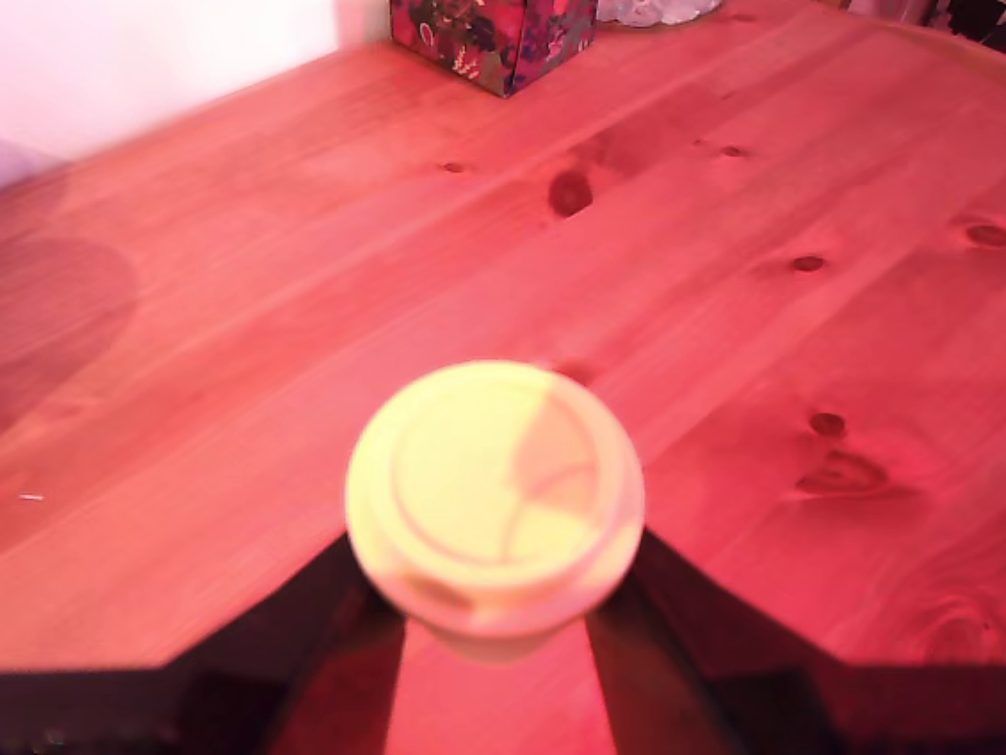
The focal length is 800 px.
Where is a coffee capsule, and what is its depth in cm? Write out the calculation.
Position in the image: (497, 494)
Edge pixels: (393, 603), (597, 399)
Apparent span = sqrt((597 - 393)^2 + (603 - 399)^2) = 288 px
Physical span ≈ 3.4 cm
Depth = focal length * physical span / apparent span = 800 * 3.4 / 288 = 9.4 cm
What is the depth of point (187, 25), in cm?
52.6
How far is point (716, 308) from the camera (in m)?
0.420
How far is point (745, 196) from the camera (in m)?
0.482
